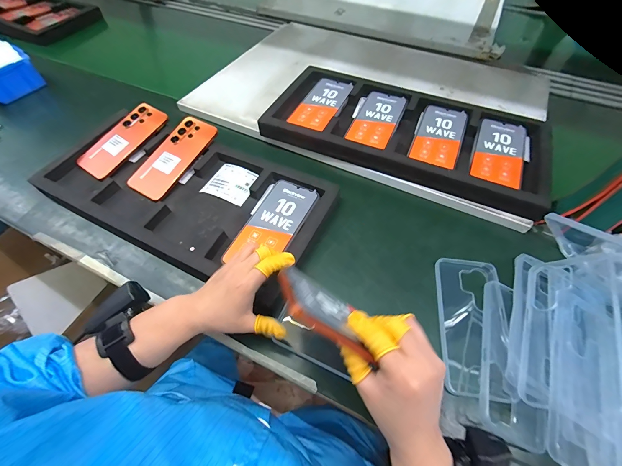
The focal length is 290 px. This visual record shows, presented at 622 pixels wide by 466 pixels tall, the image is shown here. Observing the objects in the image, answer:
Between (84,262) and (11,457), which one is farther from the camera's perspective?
(84,262)

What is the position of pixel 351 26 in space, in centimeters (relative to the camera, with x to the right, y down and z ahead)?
(11.7, -60.0, 85.0)

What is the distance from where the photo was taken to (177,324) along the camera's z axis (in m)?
0.316

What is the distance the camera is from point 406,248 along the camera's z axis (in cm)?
43.9

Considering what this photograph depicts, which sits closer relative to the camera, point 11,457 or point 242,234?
point 11,457

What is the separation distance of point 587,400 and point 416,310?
0.189 meters

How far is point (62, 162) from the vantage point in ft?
1.704

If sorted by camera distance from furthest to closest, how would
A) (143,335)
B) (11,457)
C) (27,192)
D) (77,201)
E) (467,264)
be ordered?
(27,192)
(77,201)
(467,264)
(143,335)
(11,457)

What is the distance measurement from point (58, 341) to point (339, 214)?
1.267 feet

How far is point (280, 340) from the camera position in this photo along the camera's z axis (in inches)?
15.10

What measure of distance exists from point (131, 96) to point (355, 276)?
648 mm

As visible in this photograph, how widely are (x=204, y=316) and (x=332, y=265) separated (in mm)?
193

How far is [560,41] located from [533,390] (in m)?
1.154

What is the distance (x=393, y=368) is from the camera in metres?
0.225

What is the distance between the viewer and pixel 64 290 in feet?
2.777

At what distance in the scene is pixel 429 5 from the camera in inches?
37.19

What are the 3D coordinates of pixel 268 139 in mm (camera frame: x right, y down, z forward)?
(-82, -180, 564)

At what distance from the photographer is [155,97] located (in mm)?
689

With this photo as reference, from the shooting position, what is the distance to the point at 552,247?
1.422 ft

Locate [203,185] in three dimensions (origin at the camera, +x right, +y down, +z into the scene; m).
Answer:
(-0.187, -0.083, 0.509)

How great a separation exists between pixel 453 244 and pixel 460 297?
80 millimetres

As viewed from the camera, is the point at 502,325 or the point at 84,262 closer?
the point at 502,325

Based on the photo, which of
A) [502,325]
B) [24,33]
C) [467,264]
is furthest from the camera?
[24,33]
